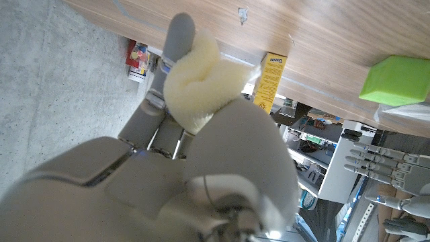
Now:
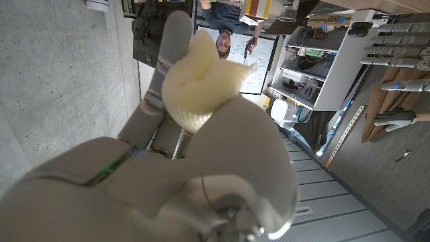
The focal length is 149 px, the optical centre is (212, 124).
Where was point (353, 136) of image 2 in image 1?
[368, 239]
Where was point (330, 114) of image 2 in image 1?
[337, 206]
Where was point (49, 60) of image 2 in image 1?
[83, 114]
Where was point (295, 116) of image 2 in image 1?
[300, 200]
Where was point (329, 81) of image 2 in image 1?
[332, 170]
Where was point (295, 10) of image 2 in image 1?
[294, 109]
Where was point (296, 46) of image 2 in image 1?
[298, 130]
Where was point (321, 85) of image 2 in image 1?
[324, 172]
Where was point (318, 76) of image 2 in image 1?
[320, 162]
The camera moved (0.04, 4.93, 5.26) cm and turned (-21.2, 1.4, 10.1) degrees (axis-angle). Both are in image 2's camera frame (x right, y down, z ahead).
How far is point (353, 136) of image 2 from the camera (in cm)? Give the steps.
Match in image 1: (368, 239)
Lens distortion: small, but non-square pixels can throw off triangulation
Depth: about 182.2 cm
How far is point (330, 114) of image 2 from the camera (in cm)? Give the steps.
Match in image 1: (337, 206)
Lens distortion: small, but non-square pixels can throw off triangulation
Depth: about 208.2 cm
